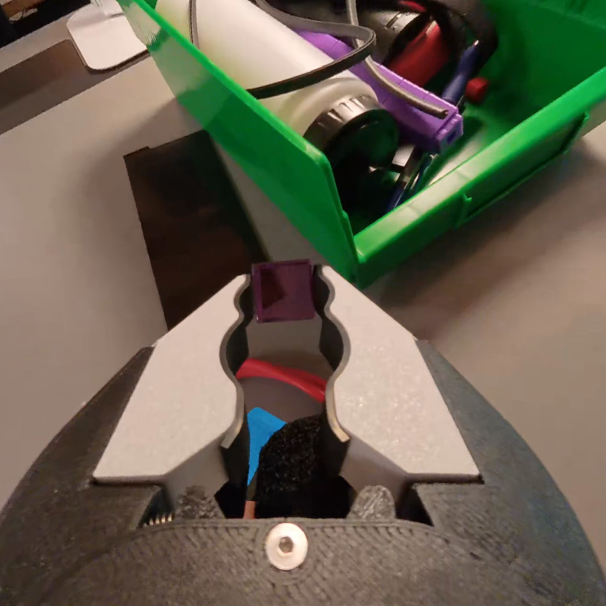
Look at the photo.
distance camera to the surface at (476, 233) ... 21.5 centimetres
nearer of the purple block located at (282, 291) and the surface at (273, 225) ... The purple block located at (282, 291)
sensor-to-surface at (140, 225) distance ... 25.7 centimetres
